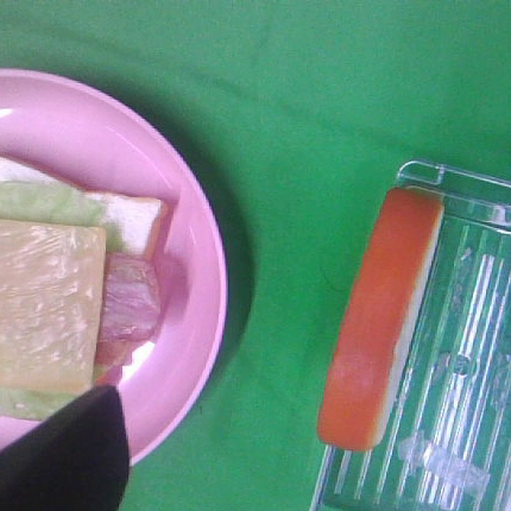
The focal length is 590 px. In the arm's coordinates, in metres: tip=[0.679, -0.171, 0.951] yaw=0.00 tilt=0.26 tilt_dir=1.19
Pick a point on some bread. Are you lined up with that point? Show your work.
Bread: pixel (389, 285)
Spot straight below the gripper: (290, 274)
Error right in the picture ≈ 0.025 m
Error up in the picture ≈ 0.016 m
Picture right, in the arm's axes = (cos(yaw), sin(yaw)) = (cos(0.00), sin(0.00)) = (1.000, 0.000)
Picture up, in the arm's axes = (-sin(yaw), cos(yaw)) = (0.000, 1.000)
Move = error right × picture right + error up × picture up = 0.025 × (1.000, 0.000) + 0.016 × (0.000, 1.000) = (0.025, 0.016) m
Goal = tip + move = (0.679, -0.171) + (0.025, 0.016) = (0.704, -0.155) m
Length of the move = √(0.025² + 0.016²) = 0.030 m
Lined up (within 0.02 m)? 0.030 ≥ 0.02, so no
